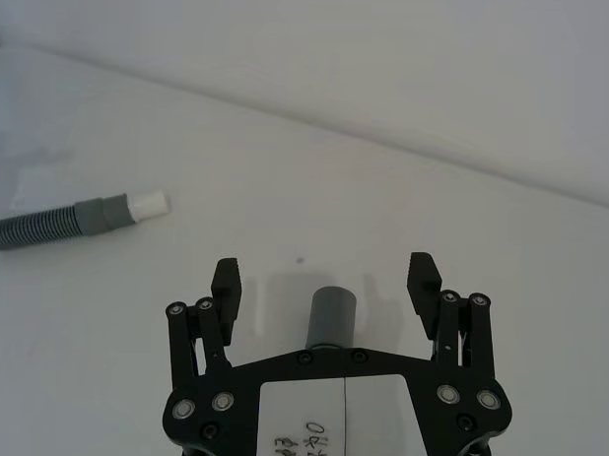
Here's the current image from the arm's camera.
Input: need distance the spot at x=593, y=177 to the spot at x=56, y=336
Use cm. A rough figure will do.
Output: 42
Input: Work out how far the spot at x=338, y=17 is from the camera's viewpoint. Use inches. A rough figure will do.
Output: 12
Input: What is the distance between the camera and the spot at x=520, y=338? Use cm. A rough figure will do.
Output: 25
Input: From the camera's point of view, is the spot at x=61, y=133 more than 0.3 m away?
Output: Yep.
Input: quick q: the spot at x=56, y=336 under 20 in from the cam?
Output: Yep.
